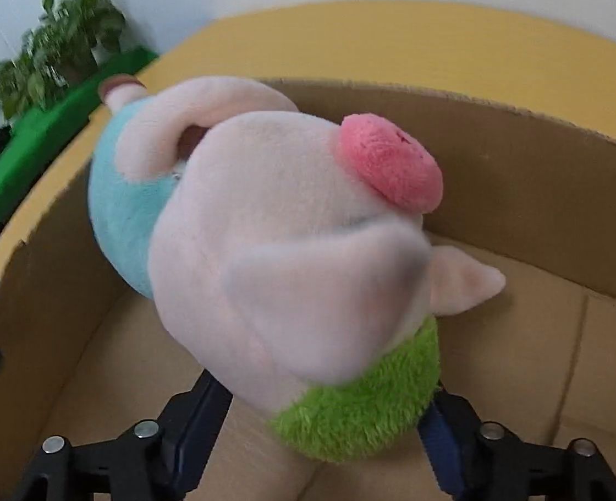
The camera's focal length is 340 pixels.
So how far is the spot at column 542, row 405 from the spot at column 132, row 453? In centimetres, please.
14.9 centimetres
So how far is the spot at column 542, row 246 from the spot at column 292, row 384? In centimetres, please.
13.6 centimetres
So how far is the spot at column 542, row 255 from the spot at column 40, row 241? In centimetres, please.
28.8 centimetres
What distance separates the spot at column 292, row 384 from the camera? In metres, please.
0.076 metres
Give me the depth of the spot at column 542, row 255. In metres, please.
0.138 metres
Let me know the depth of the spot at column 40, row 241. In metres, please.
0.165 metres
